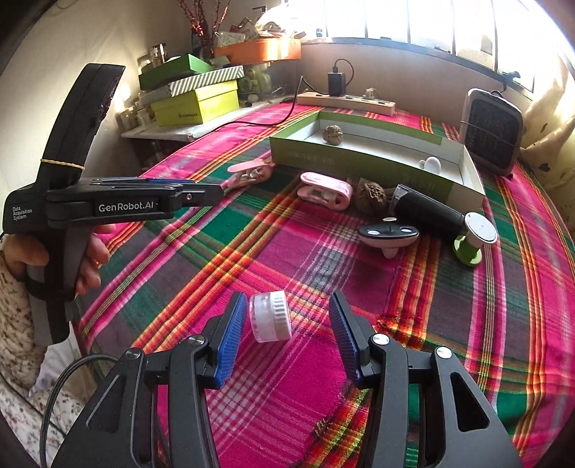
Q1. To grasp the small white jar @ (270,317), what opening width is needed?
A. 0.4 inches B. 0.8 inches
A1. B. 0.8 inches

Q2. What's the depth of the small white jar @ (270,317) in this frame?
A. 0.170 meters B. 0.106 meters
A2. B. 0.106 meters

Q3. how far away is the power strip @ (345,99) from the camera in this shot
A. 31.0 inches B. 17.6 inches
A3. B. 17.6 inches

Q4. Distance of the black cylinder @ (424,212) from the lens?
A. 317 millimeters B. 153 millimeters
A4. B. 153 millimeters

